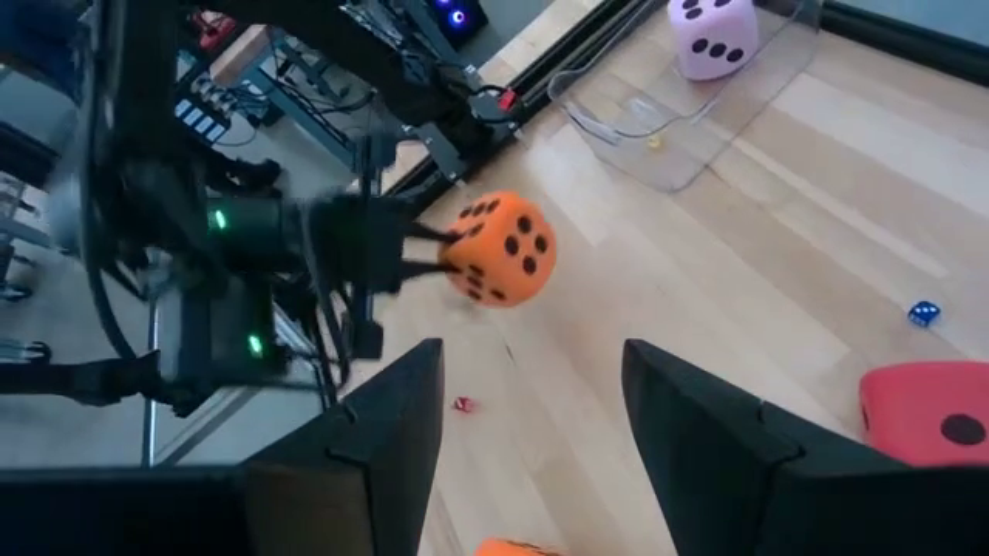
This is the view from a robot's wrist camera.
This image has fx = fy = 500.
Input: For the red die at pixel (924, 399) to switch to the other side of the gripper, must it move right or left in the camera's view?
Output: left
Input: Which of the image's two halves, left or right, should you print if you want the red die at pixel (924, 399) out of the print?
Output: left
